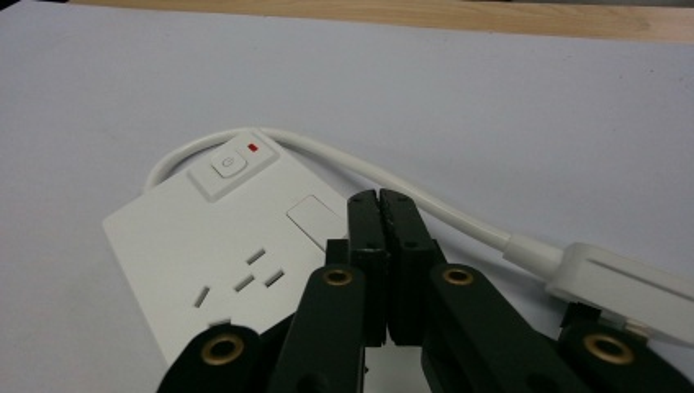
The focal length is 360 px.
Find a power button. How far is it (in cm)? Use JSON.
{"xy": [229, 162], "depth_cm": 16.5}
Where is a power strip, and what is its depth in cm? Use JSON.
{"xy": [218, 238], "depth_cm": 14.1}
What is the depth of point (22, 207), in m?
0.210
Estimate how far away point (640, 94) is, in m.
0.194
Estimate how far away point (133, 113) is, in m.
0.258
